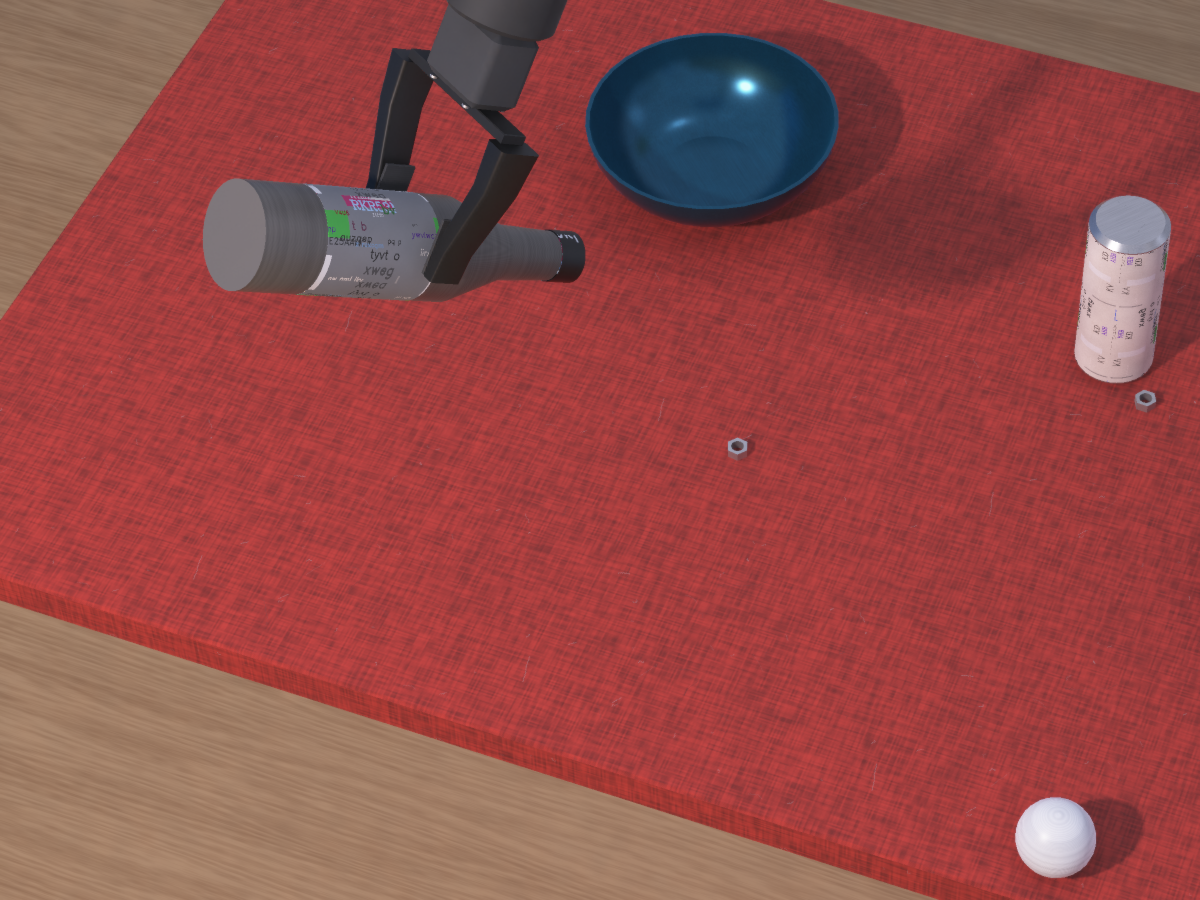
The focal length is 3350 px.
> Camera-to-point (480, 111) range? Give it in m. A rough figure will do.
1.8m
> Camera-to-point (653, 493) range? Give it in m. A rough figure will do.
2.2m
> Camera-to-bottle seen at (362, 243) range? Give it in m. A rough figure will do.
1.8m
